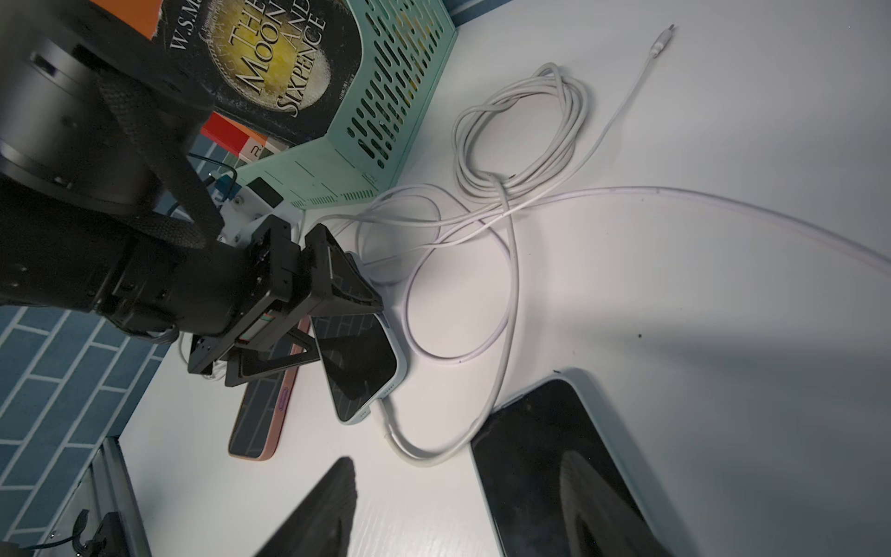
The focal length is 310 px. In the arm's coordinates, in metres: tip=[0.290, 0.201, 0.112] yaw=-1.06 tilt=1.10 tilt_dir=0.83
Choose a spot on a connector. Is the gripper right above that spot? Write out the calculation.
Connector: at (666, 33)
Where the gripper would land: (542, 476)
Error right in the image ≈ 0.140 m
Error up in the image ≈ 0.278 m
Image right, in the arm's axes = (cos(yaw), sin(yaw)) = (cos(-1.06), sin(-1.06)) = (0.489, -0.872)
Image up, in the arm's axes = (-sin(yaw), cos(yaw)) = (0.872, 0.489)
Move = error right · image right + error up · image up = 0.140 · (0.489, -0.872) + 0.278 · (0.872, 0.489) = (0.311, 0.014) m
Goal = tip + move = (0.290, 0.201) + (0.311, 0.014) = (0.601, 0.215) m
Distance to move = √(0.311² + 0.014²) = 0.311 m
Lined up (within 0.02 m)? 0.311 ≥ 0.02, so no
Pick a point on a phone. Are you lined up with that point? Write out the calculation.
Phone: at (363, 358)
Where the gripper would land: (542, 476)
Error right in the image ≈ -0.139 m
Error up in the image ≈ 0.081 m
Image right, in the arm's axes = (cos(yaw), sin(yaw)) = (cos(-1.06), sin(-1.06)) = (0.489, -0.872)
Image up, in the arm's axes = (-sin(yaw), cos(yaw)) = (0.872, 0.489)
Move = error right · image right + error up · image up = -0.139 · (0.489, -0.872) + 0.081 · (0.872, 0.489) = (0.003, 0.161) m
Goal = tip + move = (0.290, 0.201) + (0.003, 0.161) = (0.293, 0.362) m
Distance to move = √(0.003² + 0.161²) = 0.161 m
Lined up (within 0.02 m)? 0.161 ≥ 0.02, so no
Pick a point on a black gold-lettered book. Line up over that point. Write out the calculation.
Black gold-lettered book: at (274, 55)
Where the gripper would land: (542, 476)
Error right in the image ≈ -0.178 m
Error up in the image ≈ 0.343 m
Image right, in the arm's axes = (cos(yaw), sin(yaw)) = (cos(-1.06), sin(-1.06)) = (0.489, -0.872)
Image up, in the arm's axes = (-sin(yaw), cos(yaw)) = (0.872, 0.489)
Move = error right · image right + error up · image up = -0.178 · (0.489, -0.872) + 0.343 · (0.872, 0.489) = (0.212, 0.323) m
Goal = tip + move = (0.290, 0.201) + (0.212, 0.323) = (0.502, 0.524) m
Distance to move = √(0.212² + 0.323²) = 0.386 m
Lined up before the move (within 0.02 m)? 0.386 ≥ 0.02, so no
